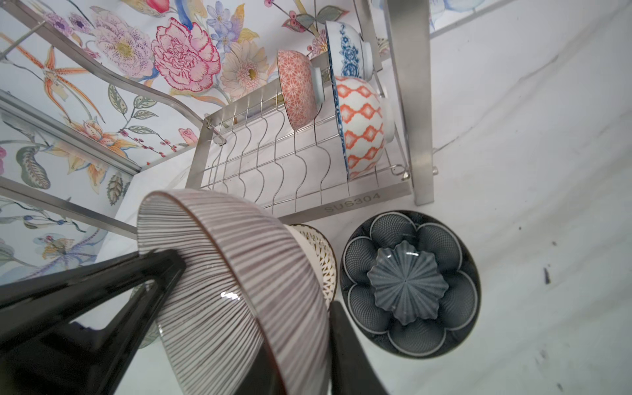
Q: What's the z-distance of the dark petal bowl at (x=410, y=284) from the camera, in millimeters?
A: I'd say 227 mm.
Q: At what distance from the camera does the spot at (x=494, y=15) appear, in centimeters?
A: Maybe 34.4 cm.
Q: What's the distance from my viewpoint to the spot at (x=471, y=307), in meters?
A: Looks like 0.169 m.
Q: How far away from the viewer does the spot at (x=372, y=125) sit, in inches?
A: About 8.6 in from the camera.
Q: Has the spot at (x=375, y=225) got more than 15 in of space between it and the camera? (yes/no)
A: no
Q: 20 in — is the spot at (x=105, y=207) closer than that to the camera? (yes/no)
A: no
